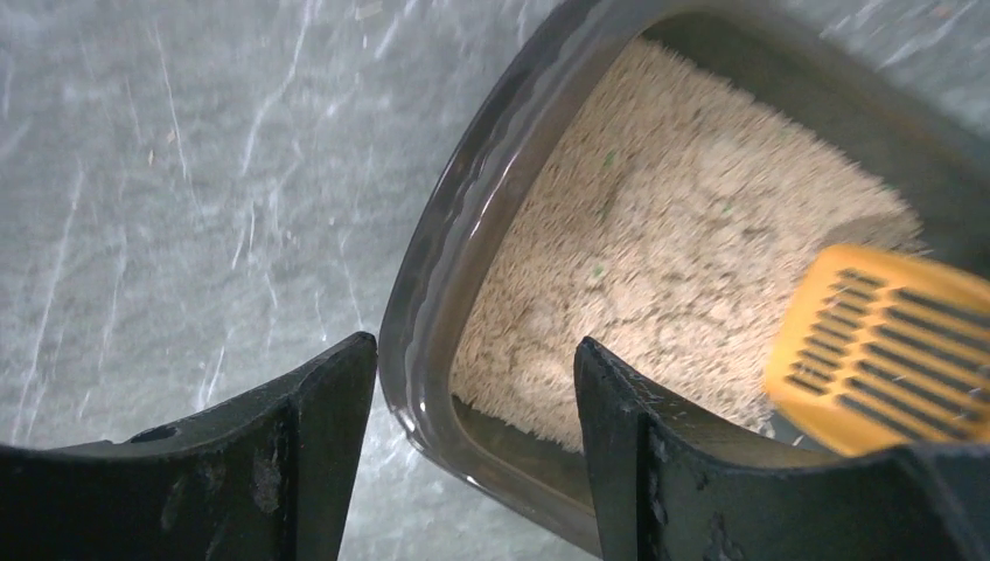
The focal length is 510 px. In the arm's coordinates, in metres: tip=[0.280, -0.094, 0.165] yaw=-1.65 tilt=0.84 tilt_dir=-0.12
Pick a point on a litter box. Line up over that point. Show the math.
Litter box: at (744, 41)
Spot straight below the gripper: (473, 323)
Offset right in the image ≈ 0.113 m
Offset up in the image ≈ 0.116 m
Image right, in the arm's axes = (cos(yaw), sin(yaw)) = (cos(-1.65), sin(-1.65)) = (-0.079, -0.997)
Image up, in the arm's axes = (-sin(yaw), cos(yaw)) = (0.997, -0.079)
Move = offset right × image right + offset up × image up = 0.113 × (-0.079, -0.997) + 0.116 × (0.997, -0.079) = (0.107, -0.122) m
New position = tip + move = (0.280, -0.094) + (0.107, -0.122) = (0.387, -0.216) m
Length of the move = √(0.107² + (-0.122)²) = 0.162 m
Lined up already (within 0.02 m)? 0.162 ≥ 0.02, so no
